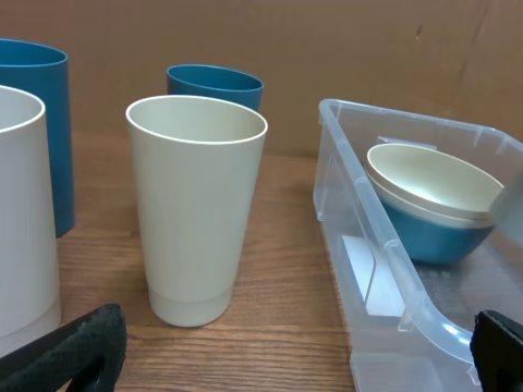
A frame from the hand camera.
Operator: The blue cup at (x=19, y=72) should sit in the middle of the final image. Trimming is not allowed, only adding canvas: which side, left or right?
Robot: left
Operator: From the camera's view, does putting your hand on the right side of the cream tumbler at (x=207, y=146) and pushing move the cream tumbler toward the blue cup?
Robot: yes
